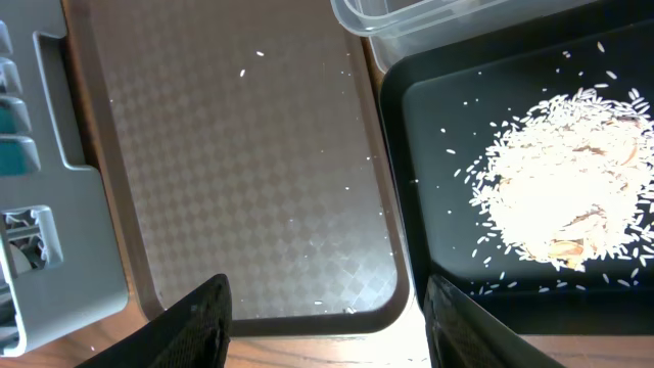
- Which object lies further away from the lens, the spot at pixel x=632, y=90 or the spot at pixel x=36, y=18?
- The spot at pixel x=36, y=18.
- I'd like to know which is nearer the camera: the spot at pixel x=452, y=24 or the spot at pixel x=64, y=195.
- The spot at pixel x=452, y=24.
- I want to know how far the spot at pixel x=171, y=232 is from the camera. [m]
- Around 0.350 metres.
